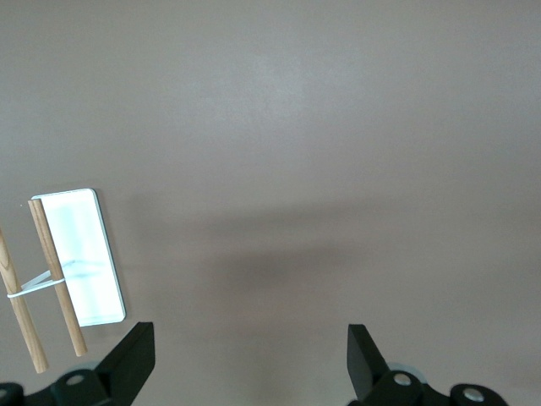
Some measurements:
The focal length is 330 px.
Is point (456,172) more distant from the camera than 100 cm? Nope.
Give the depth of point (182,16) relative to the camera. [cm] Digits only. 48.1
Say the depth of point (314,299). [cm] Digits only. 57.9
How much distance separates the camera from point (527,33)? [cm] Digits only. 47.9
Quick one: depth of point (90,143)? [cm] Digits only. 52.5
